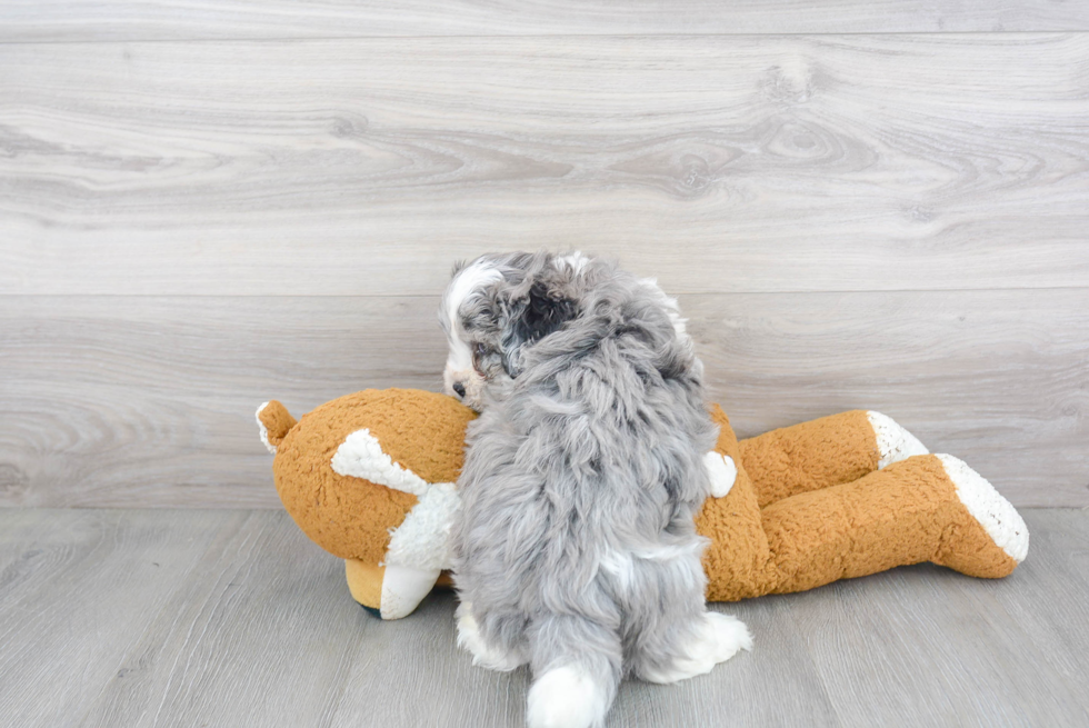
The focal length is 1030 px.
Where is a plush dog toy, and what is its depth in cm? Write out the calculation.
Location: (746, 511)
Edge pixels: (279, 484), (1023, 522)
Apparent span = sqrt((1023 - 279)**2 + (522 - 484)**2) = 745 px
Real span ~ 51.0 cm
Distance from the camera = focal length * real span / apparent span = 1030 * 51.0 / 745 = 70.5 cm
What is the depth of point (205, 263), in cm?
81.7
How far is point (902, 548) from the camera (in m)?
0.717
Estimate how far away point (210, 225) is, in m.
0.810
